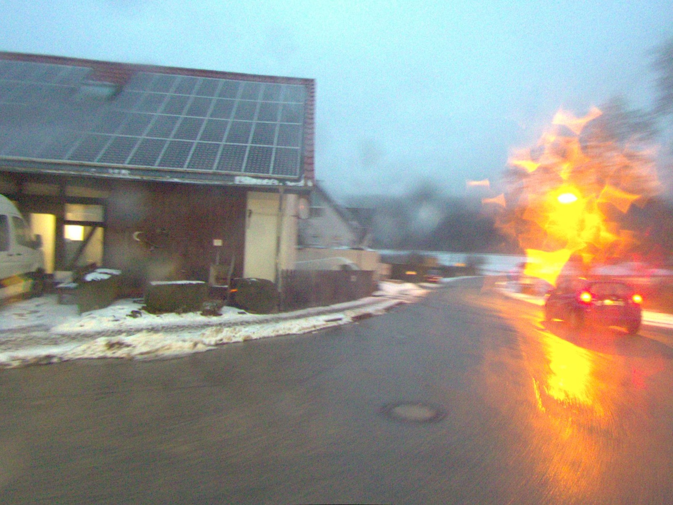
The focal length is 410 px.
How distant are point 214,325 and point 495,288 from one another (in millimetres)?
49983

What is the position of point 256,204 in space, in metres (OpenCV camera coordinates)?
(-2.44, -1.41, 12.74)

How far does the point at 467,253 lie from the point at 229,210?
2796 inches

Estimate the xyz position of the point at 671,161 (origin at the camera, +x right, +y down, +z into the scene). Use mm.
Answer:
(17253, -4500, 20932)

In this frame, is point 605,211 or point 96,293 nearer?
point 96,293

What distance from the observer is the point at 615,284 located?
10738 mm

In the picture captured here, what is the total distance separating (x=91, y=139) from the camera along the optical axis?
12.3 meters

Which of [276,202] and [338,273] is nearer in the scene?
[276,202]

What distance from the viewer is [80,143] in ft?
39.8

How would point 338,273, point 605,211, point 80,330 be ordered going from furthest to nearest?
point 605,211 → point 338,273 → point 80,330

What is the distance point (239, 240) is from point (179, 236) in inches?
68.7

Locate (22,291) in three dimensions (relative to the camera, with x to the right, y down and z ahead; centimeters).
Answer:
(-783, 93, 1051)

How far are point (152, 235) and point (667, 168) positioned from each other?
24.1 meters

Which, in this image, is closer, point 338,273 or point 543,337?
point 543,337

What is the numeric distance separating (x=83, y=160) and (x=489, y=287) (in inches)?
1968

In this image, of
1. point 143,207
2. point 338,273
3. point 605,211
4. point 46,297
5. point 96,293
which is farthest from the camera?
point 605,211

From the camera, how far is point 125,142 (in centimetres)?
1225

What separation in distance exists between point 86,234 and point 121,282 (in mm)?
1978

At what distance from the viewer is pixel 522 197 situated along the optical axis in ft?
95.7

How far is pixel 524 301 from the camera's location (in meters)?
37.9

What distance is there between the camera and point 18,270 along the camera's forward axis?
10308 mm

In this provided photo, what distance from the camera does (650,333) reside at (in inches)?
408

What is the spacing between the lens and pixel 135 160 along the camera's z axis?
468 inches
